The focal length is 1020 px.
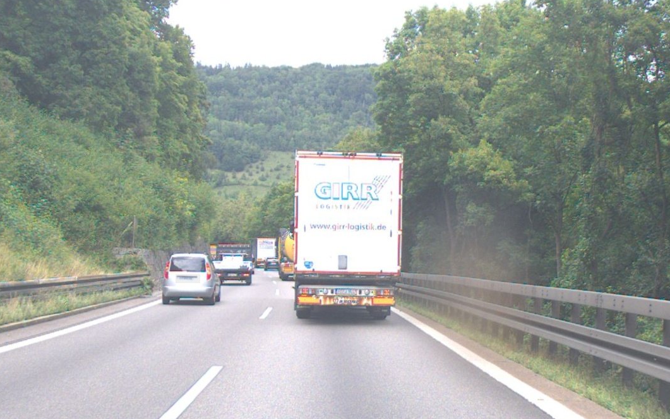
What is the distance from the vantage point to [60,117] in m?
50.8

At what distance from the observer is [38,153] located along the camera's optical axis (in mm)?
40453

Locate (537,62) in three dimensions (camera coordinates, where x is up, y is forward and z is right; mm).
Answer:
(4947, 36229, 7160)

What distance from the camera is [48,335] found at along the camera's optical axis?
19241 mm

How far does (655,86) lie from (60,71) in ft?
120

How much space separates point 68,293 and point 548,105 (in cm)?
1677

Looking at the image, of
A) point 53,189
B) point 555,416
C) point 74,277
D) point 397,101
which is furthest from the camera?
point 397,101

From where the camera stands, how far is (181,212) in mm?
58870

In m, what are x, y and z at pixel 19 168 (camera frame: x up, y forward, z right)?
(1.50, 39.89, -12.19)

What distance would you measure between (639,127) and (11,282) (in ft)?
62.9

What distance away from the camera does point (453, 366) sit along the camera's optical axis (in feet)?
48.2

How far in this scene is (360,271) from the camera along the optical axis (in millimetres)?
23419

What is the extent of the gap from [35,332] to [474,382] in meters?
10.6

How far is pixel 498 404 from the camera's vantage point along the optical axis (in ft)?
35.5

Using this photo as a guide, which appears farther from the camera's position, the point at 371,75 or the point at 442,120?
the point at 371,75

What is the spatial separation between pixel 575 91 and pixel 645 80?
958 cm

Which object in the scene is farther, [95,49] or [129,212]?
[95,49]

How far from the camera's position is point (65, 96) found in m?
52.6

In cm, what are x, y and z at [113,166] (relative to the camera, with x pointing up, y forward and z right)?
(180, 4558, -978)

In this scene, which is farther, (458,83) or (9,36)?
(9,36)

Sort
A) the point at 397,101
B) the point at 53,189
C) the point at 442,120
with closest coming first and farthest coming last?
1. the point at 53,189
2. the point at 442,120
3. the point at 397,101

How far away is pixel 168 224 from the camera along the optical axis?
5154 centimetres

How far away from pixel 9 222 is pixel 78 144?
43.7 ft
